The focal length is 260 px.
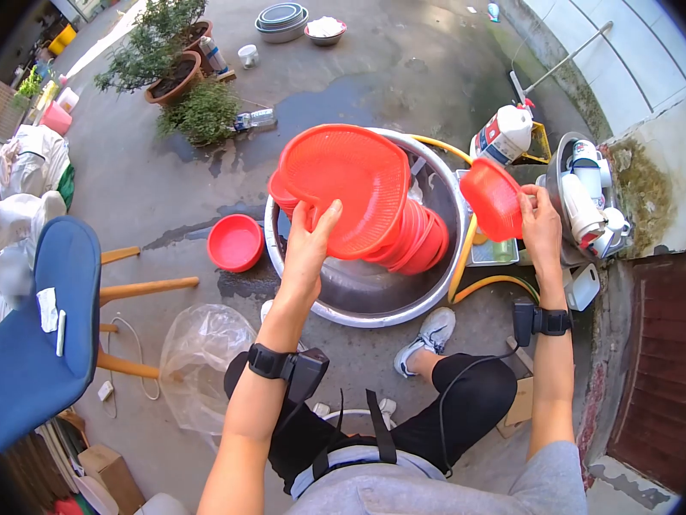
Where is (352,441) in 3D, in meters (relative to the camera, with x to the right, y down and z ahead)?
(0.016, 0.360, 0.424)

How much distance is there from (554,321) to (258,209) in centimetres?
85.2

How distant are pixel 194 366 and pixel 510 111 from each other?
1.424 meters

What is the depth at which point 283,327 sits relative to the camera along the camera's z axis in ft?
0.928

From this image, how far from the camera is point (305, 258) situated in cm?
29.0

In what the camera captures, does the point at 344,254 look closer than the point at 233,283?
Yes

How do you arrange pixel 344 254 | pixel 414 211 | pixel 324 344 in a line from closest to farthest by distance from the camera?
pixel 344 254, pixel 414 211, pixel 324 344

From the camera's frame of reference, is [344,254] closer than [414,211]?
Yes

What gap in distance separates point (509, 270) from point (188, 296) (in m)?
1.080

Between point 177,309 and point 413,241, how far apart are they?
0.857 m

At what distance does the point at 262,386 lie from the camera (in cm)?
27.5

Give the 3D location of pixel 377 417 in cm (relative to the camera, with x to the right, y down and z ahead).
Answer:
(7.5, 35.7, 50.6)

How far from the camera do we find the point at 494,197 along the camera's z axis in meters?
0.386

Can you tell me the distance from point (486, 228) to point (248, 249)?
25.94 inches

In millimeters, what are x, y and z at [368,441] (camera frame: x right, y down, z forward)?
(49, 360, 424)

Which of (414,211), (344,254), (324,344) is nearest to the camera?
(344,254)

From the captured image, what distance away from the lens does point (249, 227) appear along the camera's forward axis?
0.783 metres

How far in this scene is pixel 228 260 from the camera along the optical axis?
0.759m

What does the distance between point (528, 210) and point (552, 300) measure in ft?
0.449

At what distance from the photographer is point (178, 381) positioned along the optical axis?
717mm

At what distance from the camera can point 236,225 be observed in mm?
773

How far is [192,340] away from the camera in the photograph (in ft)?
2.177
